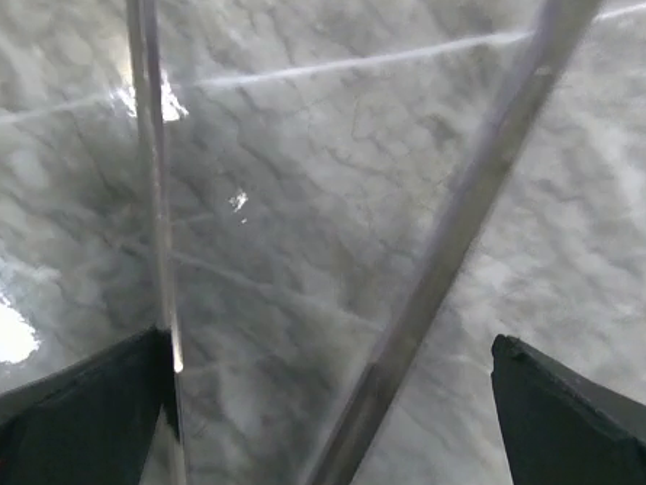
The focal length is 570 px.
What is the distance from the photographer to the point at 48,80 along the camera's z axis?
14.1cm

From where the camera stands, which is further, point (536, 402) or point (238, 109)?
point (238, 109)

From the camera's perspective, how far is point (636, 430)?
0.263ft

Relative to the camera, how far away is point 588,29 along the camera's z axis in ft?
0.567

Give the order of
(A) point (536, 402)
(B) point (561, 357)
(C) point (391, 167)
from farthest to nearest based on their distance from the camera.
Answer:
(B) point (561, 357) → (C) point (391, 167) → (A) point (536, 402)

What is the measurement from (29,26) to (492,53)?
12.1 cm

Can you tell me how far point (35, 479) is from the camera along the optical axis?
8.8 centimetres

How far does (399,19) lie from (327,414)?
11.5cm

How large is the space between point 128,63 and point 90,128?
19 mm

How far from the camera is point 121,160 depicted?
0.147 metres

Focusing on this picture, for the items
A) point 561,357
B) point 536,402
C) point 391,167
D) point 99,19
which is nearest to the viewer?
point 536,402

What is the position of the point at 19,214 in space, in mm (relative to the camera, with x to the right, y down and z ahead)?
(-74, -7, 143)

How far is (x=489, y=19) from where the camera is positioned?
0.165 metres

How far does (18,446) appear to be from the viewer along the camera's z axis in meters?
0.084

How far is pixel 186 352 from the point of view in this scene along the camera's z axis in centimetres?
15.7

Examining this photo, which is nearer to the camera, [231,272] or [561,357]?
[231,272]

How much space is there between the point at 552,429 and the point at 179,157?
10.9 cm

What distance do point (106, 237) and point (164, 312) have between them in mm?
25

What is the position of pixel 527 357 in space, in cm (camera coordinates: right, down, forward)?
(4.4, 2.5, 11.8)

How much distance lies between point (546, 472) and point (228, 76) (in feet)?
0.390

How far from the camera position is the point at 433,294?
17.2 cm

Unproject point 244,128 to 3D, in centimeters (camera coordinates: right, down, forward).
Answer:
(-2.0, -3.0, 15.3)

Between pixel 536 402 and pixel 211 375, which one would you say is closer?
pixel 536 402
